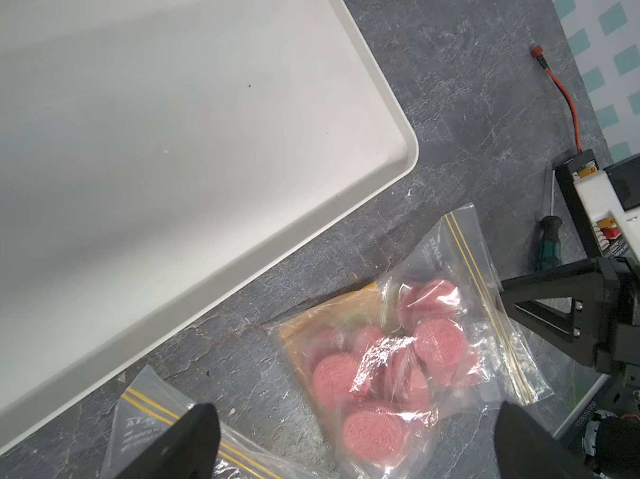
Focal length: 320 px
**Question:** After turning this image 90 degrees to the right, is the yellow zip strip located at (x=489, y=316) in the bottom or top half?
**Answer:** bottom

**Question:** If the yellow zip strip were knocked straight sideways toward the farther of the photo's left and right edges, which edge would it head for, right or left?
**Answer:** left

